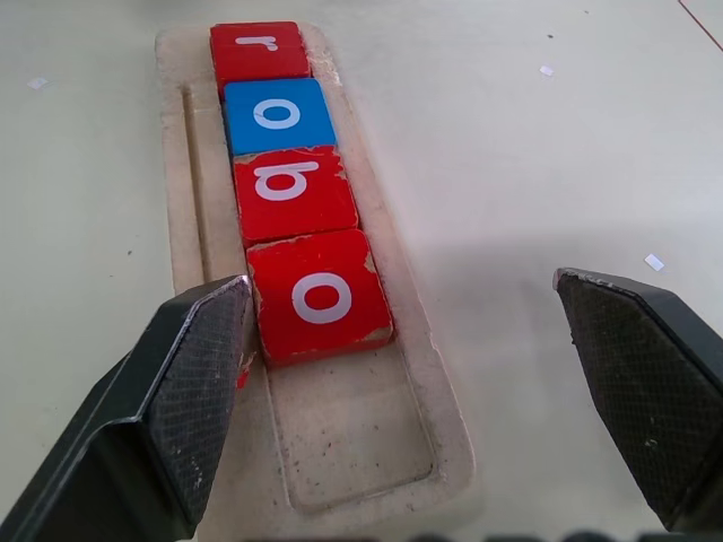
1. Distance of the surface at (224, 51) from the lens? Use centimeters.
about 14.4 centimeters
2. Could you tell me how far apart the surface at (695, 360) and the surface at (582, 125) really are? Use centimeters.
about 11.8 centimeters
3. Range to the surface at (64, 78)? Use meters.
about 0.144 meters
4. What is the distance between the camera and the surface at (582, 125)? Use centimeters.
about 15.5 centimeters
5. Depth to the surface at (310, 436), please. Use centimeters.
about 9.4 centimeters
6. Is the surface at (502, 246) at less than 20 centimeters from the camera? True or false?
true
